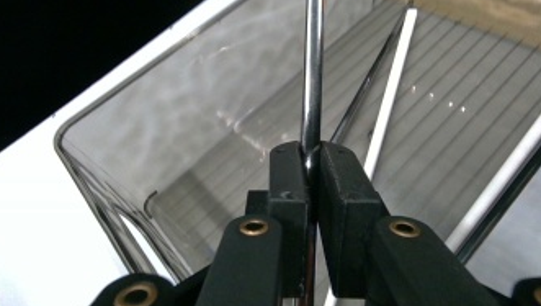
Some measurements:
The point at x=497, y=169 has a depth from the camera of 18.3 cm.
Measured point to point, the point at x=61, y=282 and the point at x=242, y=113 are 14.7 cm apart.
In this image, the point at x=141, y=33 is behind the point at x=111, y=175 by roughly 18.7 cm.
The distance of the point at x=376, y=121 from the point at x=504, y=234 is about 8.8 cm.
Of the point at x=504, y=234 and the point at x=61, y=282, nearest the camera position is the point at x=504, y=234.
